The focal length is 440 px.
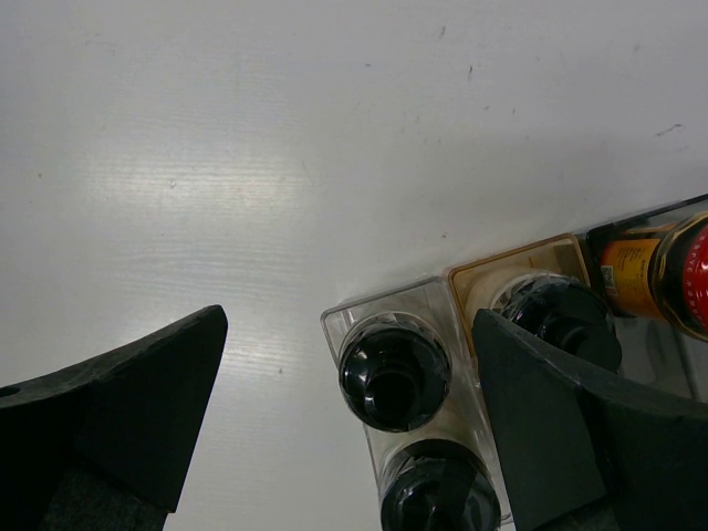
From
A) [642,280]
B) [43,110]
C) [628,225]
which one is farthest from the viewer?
[43,110]

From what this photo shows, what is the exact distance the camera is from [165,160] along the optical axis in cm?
33.1

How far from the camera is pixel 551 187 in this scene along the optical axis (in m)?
0.318

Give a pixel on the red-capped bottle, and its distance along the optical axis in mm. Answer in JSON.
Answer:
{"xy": [664, 270], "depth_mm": 206}

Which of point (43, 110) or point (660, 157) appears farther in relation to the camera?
point (43, 110)

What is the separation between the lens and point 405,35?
31.8 cm

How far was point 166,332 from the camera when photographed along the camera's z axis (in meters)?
0.115

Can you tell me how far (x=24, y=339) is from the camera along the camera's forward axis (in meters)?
0.344

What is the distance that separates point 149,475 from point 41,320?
1.048 ft

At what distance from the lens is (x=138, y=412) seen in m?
0.094

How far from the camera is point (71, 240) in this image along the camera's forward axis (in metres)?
0.338

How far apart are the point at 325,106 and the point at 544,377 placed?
28.0 cm

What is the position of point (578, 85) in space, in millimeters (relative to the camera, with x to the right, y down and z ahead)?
(156, -129, 313)

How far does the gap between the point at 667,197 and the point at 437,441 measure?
0.805ft

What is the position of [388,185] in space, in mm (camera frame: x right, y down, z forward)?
(19, -58, 324)

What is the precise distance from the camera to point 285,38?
322 mm

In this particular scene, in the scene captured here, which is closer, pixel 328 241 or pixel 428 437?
pixel 428 437

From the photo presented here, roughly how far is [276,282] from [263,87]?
0.147 meters
